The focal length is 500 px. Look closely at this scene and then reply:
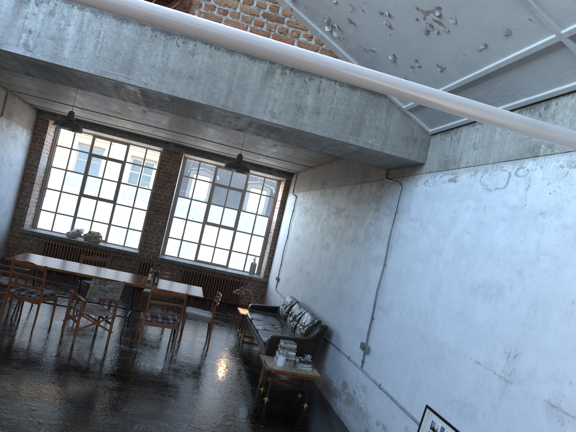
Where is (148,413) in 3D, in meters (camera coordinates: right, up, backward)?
(-1.53, -2.16, -5.46)

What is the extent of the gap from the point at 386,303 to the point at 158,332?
15.1 ft

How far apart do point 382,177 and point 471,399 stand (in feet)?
12.2

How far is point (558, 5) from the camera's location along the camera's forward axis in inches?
125

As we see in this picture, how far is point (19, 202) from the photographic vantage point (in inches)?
502

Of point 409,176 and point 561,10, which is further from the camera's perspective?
point 409,176

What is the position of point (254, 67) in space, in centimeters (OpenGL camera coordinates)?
(-37, 164, -550)

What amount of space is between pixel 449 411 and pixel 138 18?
3918 millimetres

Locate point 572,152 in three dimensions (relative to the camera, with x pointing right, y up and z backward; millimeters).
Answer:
(2053, 461, -3602)

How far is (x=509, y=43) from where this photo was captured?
3.77 metres

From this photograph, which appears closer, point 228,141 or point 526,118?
point 526,118

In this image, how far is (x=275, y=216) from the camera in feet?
46.8

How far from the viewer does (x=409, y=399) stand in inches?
198

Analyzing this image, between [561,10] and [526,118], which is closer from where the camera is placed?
[526,118]

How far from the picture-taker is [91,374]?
6191 millimetres

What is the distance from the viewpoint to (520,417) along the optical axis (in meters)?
3.51

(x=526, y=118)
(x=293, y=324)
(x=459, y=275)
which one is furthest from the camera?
(x=293, y=324)

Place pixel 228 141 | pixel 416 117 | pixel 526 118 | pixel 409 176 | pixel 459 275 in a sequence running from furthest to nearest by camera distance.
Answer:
pixel 228 141
pixel 409 176
pixel 416 117
pixel 459 275
pixel 526 118

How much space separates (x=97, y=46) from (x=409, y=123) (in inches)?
139

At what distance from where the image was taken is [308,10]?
5.40 m

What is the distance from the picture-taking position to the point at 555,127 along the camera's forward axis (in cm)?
261

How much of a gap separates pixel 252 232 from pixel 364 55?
9726 mm

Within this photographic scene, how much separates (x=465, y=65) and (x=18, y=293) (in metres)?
6.81
